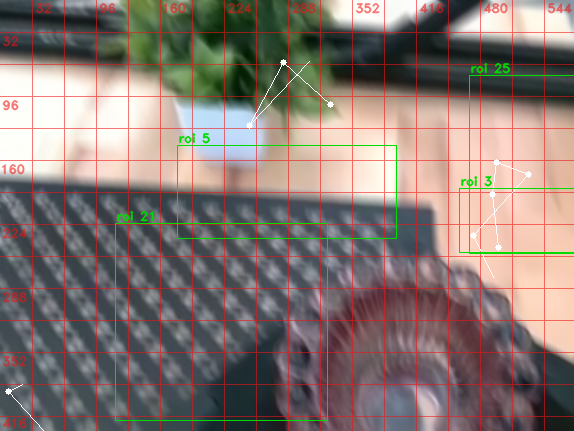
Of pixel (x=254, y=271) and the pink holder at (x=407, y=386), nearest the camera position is the pink holder at (x=407, y=386).
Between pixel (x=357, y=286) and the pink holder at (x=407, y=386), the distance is 1.9 cm.
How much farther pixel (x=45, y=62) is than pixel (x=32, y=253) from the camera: 32.8 cm.
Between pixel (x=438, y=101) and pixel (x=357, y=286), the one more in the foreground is pixel (x=357, y=286).
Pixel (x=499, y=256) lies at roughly 39.6 cm from the camera.
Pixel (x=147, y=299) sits 22.4 cm from the camera.
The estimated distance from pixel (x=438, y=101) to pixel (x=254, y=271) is 35.4 cm.
